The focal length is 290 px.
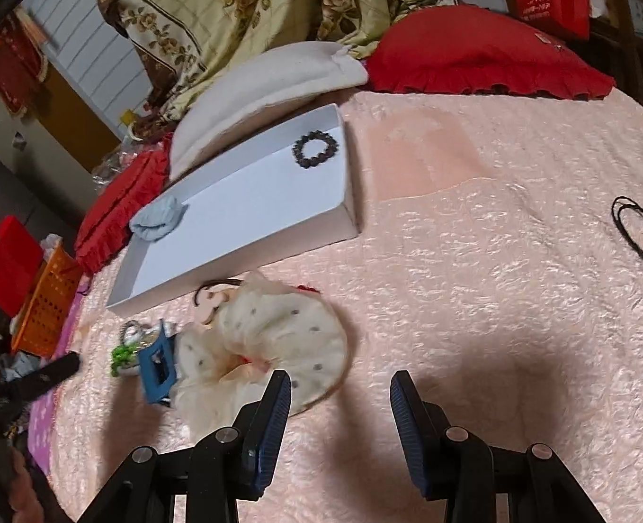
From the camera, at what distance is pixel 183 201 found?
1.415ft

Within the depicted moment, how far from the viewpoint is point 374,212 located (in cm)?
22.7

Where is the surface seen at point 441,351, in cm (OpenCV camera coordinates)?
(6.5, 4.7, 14.2)

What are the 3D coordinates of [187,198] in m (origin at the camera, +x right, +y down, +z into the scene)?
(-0.214, -0.107, 0.428)

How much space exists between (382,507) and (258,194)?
0.312 meters

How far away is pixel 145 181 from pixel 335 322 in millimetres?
496

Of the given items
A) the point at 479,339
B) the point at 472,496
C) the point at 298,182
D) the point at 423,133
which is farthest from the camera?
the point at 298,182

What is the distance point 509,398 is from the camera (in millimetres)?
110

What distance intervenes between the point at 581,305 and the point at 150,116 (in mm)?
1263

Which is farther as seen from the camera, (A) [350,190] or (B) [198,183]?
(B) [198,183]

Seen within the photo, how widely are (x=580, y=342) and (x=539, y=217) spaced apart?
9.1cm

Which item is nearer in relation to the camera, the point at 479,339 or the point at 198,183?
the point at 479,339

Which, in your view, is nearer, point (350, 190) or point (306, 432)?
point (306, 432)

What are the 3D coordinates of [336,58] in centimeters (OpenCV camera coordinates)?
(1.8, -30.9, 36.4)

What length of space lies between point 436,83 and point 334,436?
401 mm

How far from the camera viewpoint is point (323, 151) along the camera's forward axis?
12.57 inches

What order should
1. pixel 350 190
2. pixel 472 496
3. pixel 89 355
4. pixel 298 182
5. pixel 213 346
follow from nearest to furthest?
pixel 472 496 → pixel 213 346 → pixel 350 190 → pixel 298 182 → pixel 89 355

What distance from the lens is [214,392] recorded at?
159 mm

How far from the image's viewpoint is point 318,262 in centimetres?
22.1

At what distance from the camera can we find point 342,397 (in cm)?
15.2

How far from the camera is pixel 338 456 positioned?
0.131 meters

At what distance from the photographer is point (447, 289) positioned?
162 mm

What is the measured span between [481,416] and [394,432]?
46 millimetres
